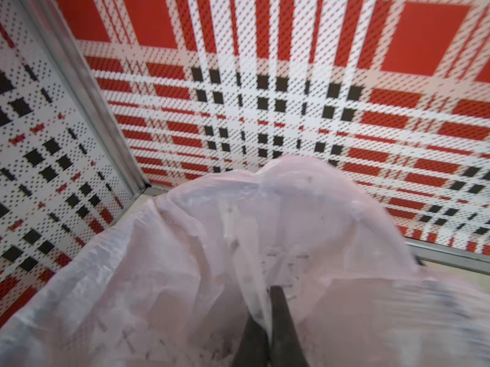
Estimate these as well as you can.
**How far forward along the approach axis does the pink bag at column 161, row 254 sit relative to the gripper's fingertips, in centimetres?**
about 5 cm

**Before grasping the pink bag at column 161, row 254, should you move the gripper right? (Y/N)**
N

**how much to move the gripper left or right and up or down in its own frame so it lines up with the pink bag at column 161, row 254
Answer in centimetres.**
8 cm to the left, 2 cm down

